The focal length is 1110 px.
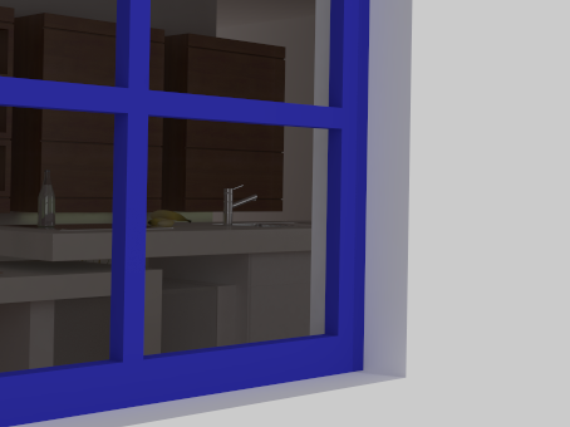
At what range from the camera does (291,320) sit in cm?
498

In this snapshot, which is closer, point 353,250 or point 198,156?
point 353,250

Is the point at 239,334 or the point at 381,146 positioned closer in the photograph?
the point at 381,146

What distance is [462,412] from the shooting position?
173 centimetres

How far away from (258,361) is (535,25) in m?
0.75

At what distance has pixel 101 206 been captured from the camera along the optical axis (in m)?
7.04

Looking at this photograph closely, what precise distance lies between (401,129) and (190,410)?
0.53m

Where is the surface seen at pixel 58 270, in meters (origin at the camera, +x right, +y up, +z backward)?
(-0.87, -0.22, -4.35)

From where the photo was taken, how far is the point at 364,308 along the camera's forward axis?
169cm

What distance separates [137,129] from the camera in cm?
139

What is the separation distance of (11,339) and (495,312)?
287cm

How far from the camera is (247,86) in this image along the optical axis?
25.7ft

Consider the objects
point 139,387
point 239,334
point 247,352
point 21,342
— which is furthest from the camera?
point 239,334

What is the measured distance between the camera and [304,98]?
987cm

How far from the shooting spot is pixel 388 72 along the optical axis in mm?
1650

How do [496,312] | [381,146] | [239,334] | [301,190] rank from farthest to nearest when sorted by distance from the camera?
1. [301,190]
2. [239,334]
3. [496,312]
4. [381,146]

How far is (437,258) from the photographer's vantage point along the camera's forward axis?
1.67 metres

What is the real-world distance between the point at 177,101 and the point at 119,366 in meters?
0.34

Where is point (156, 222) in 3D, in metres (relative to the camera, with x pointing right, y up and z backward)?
(-0.57, -0.04, -4.98)

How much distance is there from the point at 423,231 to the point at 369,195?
0.33 feet

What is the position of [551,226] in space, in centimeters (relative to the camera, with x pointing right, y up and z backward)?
(46, -2, -189)

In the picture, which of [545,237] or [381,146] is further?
[545,237]

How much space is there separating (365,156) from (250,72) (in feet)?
20.5
